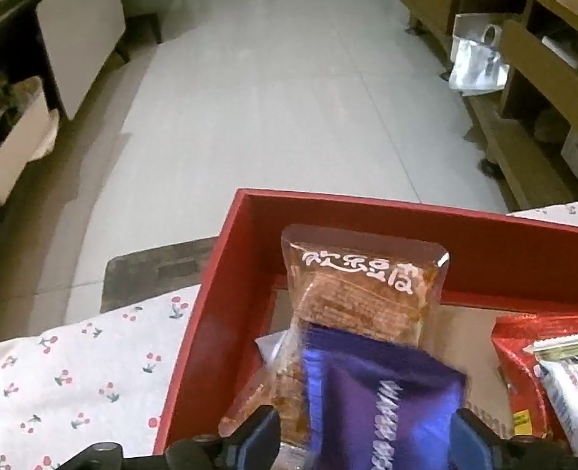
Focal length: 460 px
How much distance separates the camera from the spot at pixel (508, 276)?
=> 25.0 cm
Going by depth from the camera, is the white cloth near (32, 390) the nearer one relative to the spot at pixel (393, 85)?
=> Yep
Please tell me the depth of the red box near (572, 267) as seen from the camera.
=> 23.3 cm
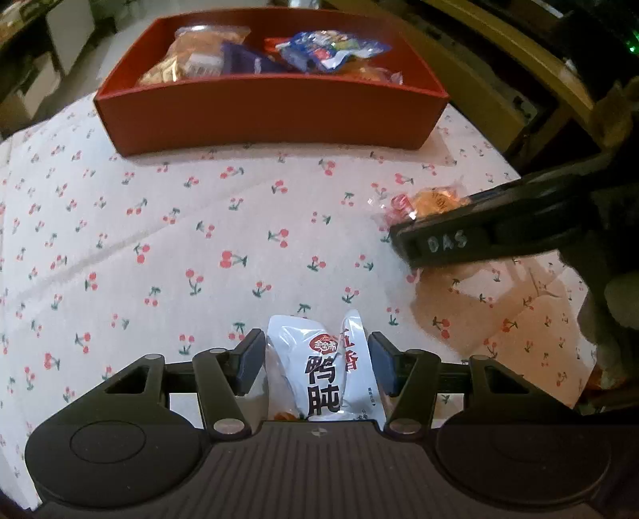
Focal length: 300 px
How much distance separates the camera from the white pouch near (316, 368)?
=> 14.4 cm
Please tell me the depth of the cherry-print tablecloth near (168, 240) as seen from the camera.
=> 18.8 cm
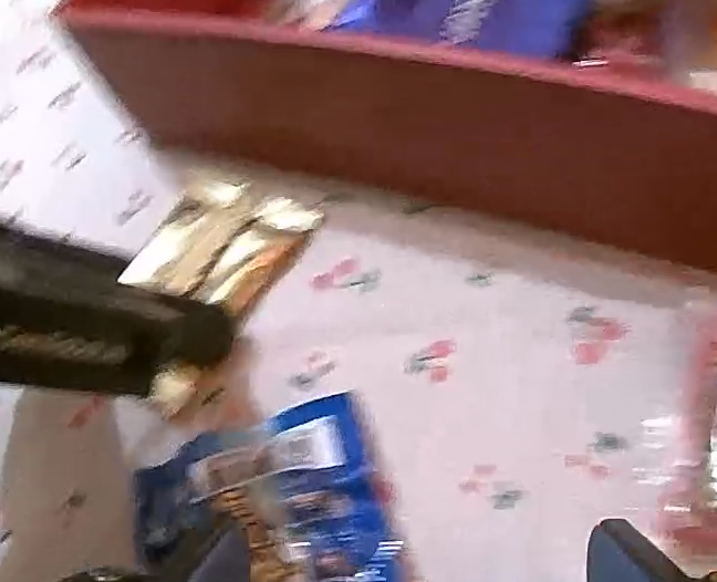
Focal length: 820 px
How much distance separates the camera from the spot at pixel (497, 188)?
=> 23.2 cm
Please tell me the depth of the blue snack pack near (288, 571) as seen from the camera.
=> 19.2 cm
